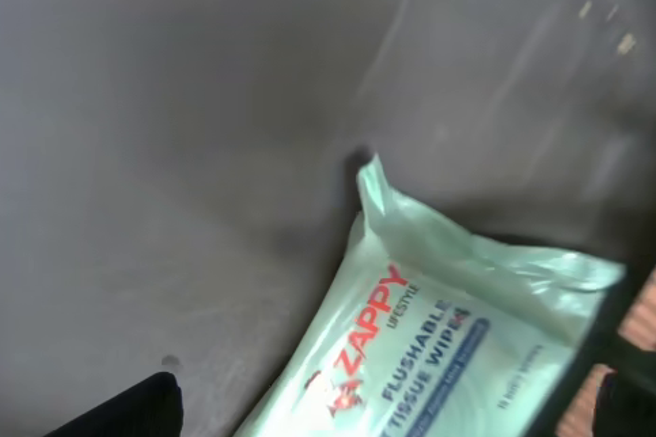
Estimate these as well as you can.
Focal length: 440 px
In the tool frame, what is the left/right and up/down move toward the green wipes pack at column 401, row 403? right: 0.7 centimeters; down: 2.9 centimeters
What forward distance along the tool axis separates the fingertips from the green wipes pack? 2.6 centimeters
